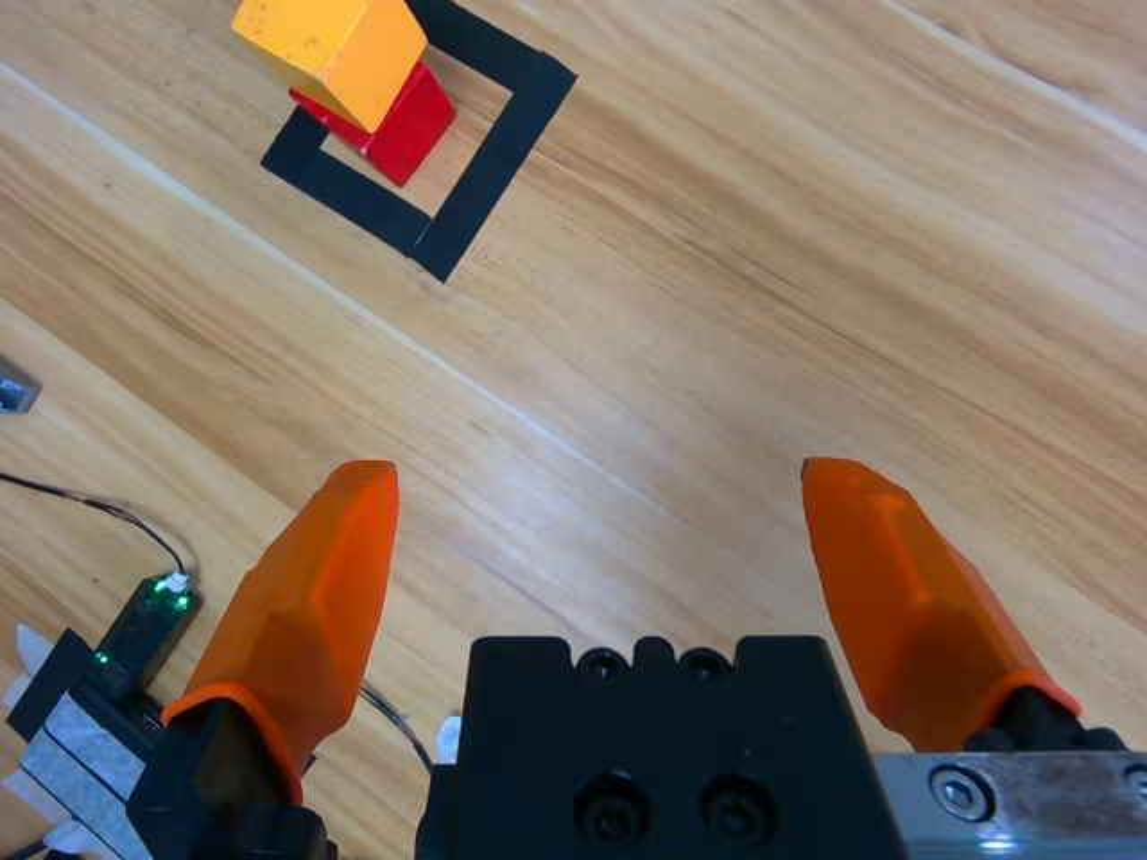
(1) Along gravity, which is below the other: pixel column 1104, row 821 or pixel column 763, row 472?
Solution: Pixel column 763, row 472.
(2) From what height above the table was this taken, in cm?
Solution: Around 28.8 cm.
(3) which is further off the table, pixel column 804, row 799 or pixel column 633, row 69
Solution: Pixel column 804, row 799.
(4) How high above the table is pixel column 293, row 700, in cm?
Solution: Around 19.5 cm.
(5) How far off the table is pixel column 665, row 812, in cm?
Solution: Around 22.1 cm.
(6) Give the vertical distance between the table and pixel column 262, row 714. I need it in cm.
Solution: Around 20.5 cm.
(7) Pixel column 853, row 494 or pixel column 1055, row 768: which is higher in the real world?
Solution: Pixel column 1055, row 768.
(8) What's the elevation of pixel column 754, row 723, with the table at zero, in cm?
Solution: Around 21.2 cm.
